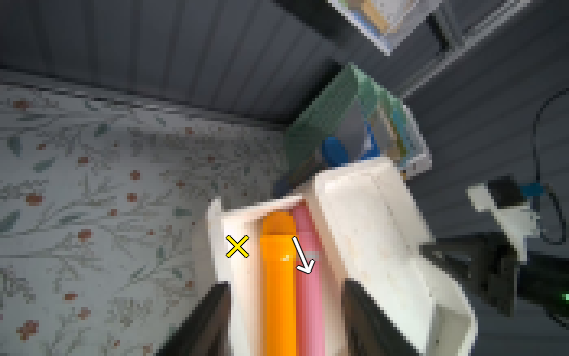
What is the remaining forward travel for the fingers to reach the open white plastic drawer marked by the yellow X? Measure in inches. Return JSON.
{"result_in": 4.9}
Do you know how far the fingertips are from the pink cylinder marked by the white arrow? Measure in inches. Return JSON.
{"result_in": 6.6}
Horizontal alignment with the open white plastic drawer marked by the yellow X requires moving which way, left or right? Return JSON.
{"result": "left"}
